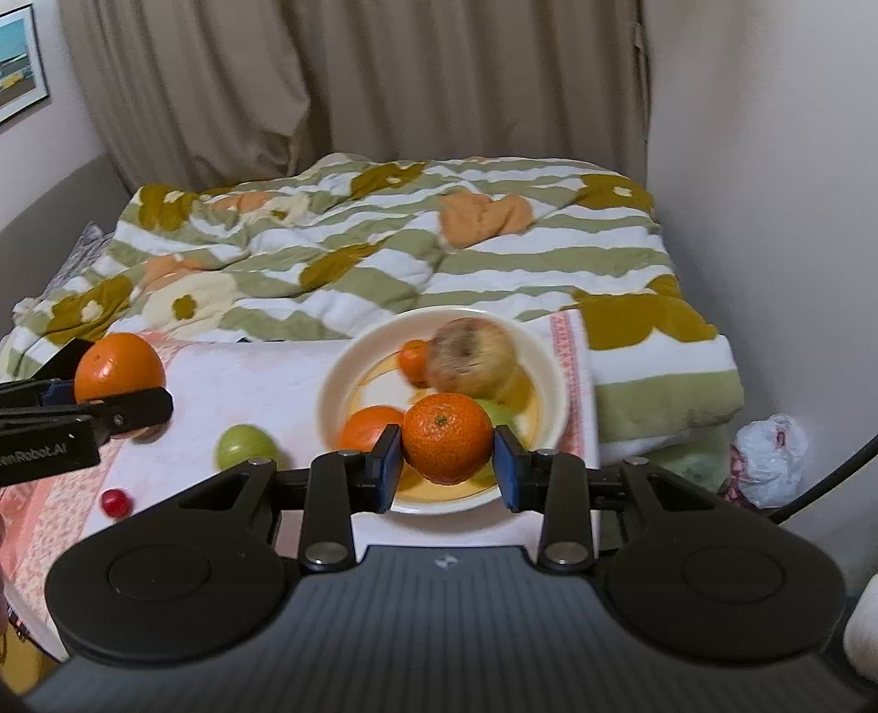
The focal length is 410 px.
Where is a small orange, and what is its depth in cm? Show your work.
Location: (446, 429)
Edges: (447, 392), (447, 484)
Size in the image = 484 − 392 = 92 px
Real size ≈ 3.0 cm
Distance from the camera = focal length × real size / size in the image = 410 × 3.0 / 92 = 13.4 cm
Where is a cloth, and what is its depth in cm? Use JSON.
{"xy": [220, 387], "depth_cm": 39.0}
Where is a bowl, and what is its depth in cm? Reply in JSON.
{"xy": [364, 377], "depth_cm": 36.5}
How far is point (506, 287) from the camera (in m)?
0.744
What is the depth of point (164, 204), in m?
1.021
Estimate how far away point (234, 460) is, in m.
0.275
